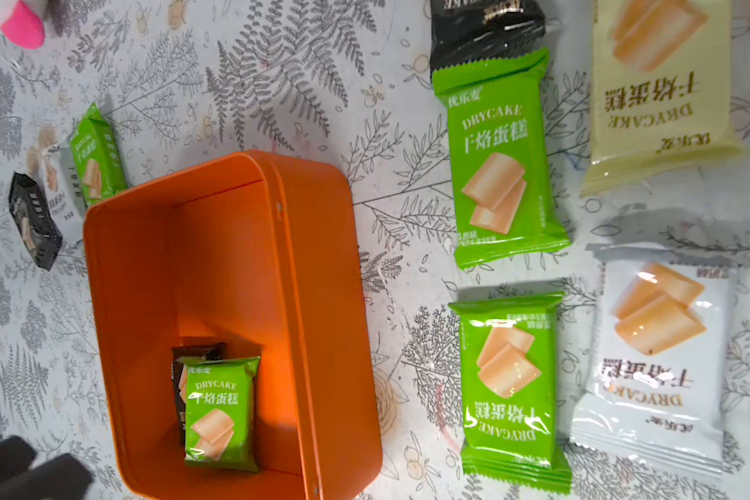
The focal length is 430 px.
When the wrist drifts right in the image from above the black packet at 486,10, is it going toward or away from the white packet at 648,412?
Answer: toward
From the camera's viewpoint, should the white packet at 648,412 be moved left or right to close the sideways gap to the green cookie packet at 507,329?
Answer: left
